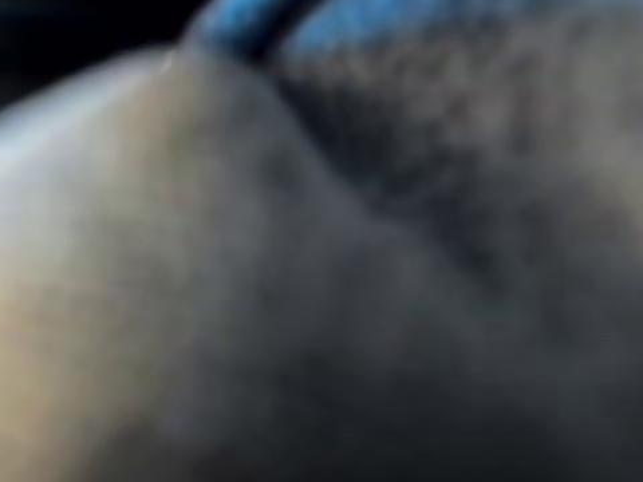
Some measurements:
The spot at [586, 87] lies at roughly four centimetres from the camera.
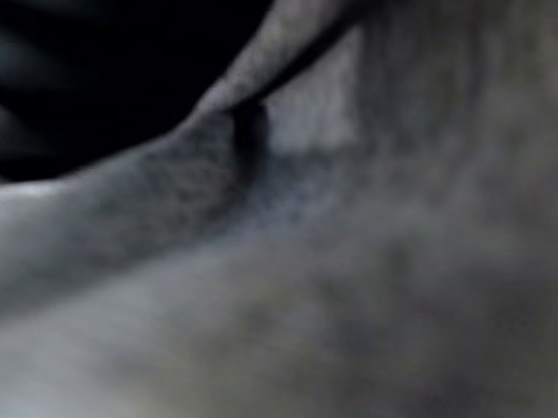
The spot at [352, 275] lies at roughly five centimetres from the camera.
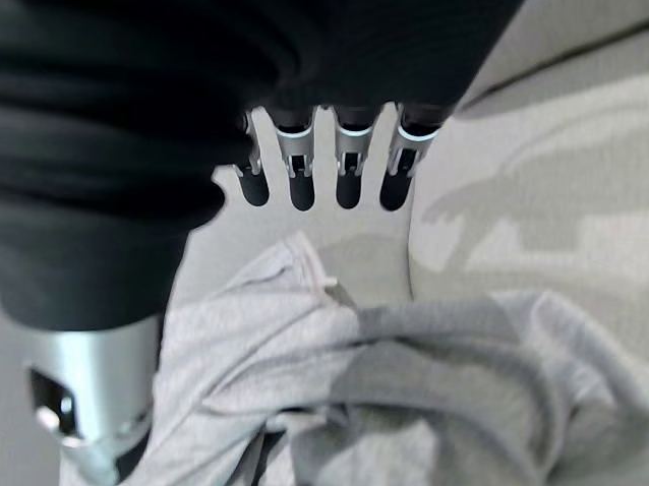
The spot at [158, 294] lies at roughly six centimetres from the camera.
